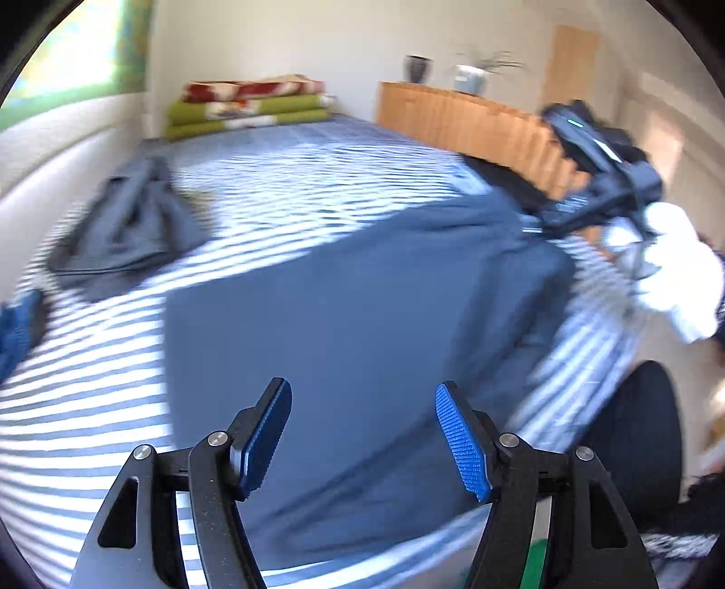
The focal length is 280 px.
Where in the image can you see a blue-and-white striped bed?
(294, 180)

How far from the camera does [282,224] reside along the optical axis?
50.2 cm

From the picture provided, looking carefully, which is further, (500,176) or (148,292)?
(500,176)

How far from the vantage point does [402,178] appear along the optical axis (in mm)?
752

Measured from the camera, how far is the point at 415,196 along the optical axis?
2.168 ft

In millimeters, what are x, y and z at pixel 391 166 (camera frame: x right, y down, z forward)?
(87, -463, 833)

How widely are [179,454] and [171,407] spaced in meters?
0.23

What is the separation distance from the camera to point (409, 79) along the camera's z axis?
157.4 cm

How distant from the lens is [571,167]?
65.8 cm

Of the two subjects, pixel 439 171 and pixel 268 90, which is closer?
pixel 439 171

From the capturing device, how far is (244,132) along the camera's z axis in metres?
1.17

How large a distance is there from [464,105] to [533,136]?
481 mm

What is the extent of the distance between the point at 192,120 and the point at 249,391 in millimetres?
1667

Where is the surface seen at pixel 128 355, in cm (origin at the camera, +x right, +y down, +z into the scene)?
(-31.7, 6.5, 26.9)

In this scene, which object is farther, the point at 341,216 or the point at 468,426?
the point at 341,216

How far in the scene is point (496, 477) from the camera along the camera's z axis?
2.37 inches

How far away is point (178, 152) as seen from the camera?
947mm

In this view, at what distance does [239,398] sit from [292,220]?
372 millimetres
